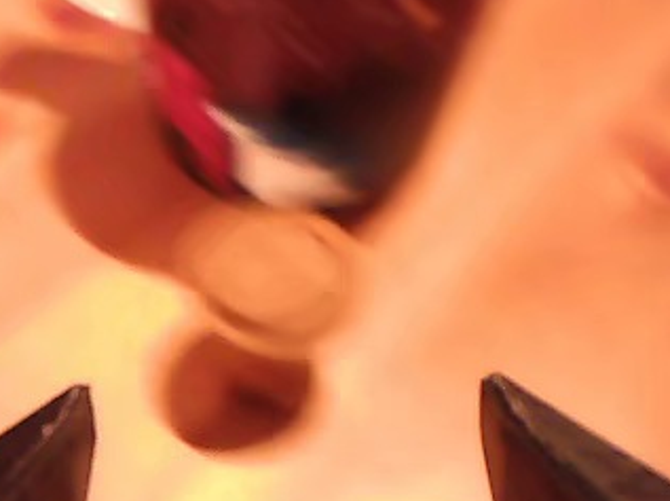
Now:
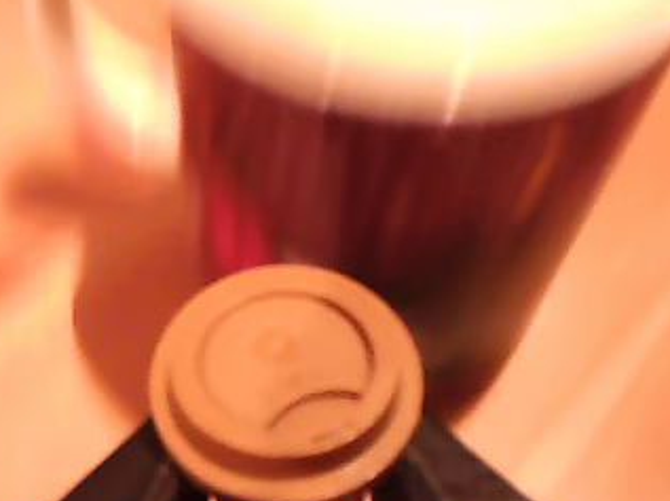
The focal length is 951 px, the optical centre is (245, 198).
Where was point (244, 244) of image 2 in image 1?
[190, 86]
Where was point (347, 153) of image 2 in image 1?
out of view
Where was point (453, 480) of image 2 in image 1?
on the gripper
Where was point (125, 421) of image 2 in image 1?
[86, 243]
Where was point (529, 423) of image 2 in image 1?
[418, 245]
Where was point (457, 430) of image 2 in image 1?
[360, 250]
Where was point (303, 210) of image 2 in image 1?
[233, 47]
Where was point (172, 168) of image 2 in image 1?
[125, 54]
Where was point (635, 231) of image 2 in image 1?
[512, 105]
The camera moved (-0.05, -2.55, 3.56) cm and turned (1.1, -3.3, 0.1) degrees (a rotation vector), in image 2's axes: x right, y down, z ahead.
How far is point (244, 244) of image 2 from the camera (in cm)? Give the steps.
Same point in image 1: (190, 86)
Lens distortion: small
With the camera's turn undone = (190, 86) rotated by (-1.1, 3.3, -0.1) degrees = (245, 105)
Disparity in y = 105 - 244 = -139 px
Pixels from centre = 105 - 198 = -93 px
Depth = (focal length × move down - pixels from centre × move ahead) / disparity = (951 × (-2.55) - (-93) × 3.56) / (-139) = (-2425.05 - (-331.08)) / (-139) = -2093.97 / (-139) = 15.1 cm
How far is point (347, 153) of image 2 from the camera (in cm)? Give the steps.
Same point in image 1: out of view, so can't triangulate
Depth by eye ≈ 12.2 cm
